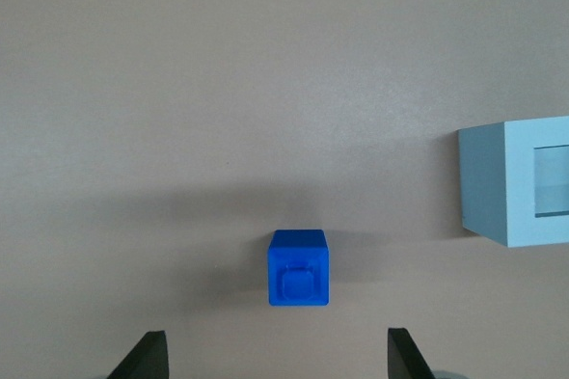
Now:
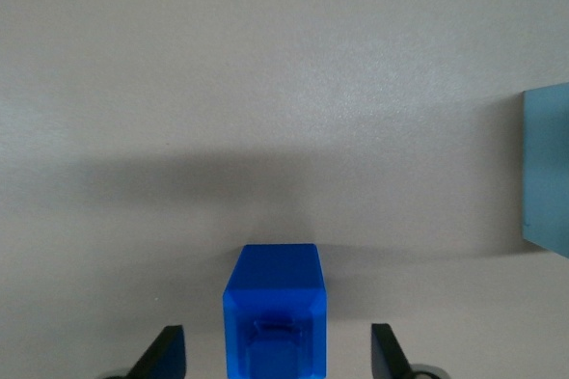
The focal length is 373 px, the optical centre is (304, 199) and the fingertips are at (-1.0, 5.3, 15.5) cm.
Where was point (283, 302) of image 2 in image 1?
[303, 254]
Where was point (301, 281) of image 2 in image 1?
[313, 244]
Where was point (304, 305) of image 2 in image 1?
[315, 256]
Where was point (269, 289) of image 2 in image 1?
[295, 247]
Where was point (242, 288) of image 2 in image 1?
[278, 247]
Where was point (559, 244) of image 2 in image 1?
[485, 230]
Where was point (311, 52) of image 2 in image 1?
[320, 105]
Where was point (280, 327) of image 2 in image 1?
[301, 268]
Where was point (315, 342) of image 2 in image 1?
[322, 280]
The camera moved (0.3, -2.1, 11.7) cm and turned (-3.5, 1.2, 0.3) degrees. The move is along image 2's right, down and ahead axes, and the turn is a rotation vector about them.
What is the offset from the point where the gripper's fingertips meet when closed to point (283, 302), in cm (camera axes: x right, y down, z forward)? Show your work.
Match in image 1: (303, 254)
Lens distortion: small
Without the rotation = (303, 254) rotated by (3.5, -1.2, -0.3) degrees = (295, 231)
Shift in y = 231 - 302 = -71 px
Pixels from centre = 231 - 199 = 32 px
Depth = (focal length · move down - pixels from centre · move ahead) / shift = (373 · (-2.1) - 32 · 11.7) / (-71) = (-783.3 - 374.4) / (-71) = -1157.7 / (-71) = 16.3 cm
Right of the camera = (x - centre x) · depth / focal length = (283 - 304) · 16.3 / 373 = -0.9 cm
Down from the camera = (y - centre y) · depth / focal length = (302 - 199) · 16.3 / 373 = 4.5 cm
From the fingertips = (right, down, depth) - fingertips = (-0.9, 4.5, 16.3) - (-1.0, 5.3, 15.5) = (0.1, -0.8, 0.8) cm
Between the fingers? maybe
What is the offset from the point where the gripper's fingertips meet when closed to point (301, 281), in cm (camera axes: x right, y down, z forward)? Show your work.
Match in image 1: (313, 244)
Lens distortion: small
Without the rotation = (313, 244) rotated by (3.5, -1.2, -0.3) degrees = (305, 221)
Shift in y = 221 - 281 = -60 px
Pixels from centre = 221 - 199 = 22 px
Depth = (focal length · move down - pixels from centre · move ahead) / shift = (373 · (-2.1) - 22 · 11.7) / (-60) = (-783.3 - 257.4) / (-60) = -1040.7 / (-60) = 17.3 cm
Right of the camera = (x - centre x) · depth / focal length = (301 - 304) · 17.3 / 373 = -0.1 cm
Down from the camera = (y - centre y) · depth / focal length = (281 - 199) · 17.3 / 373 = 3.8 cm
From the fingertips = (right, down, depth) - fingertips = (-0.1, 3.8, 17.3) - (-1.0, 5.3, 15.5) = (0.9, -1.5, 1.8) cm
Between the fingers? no
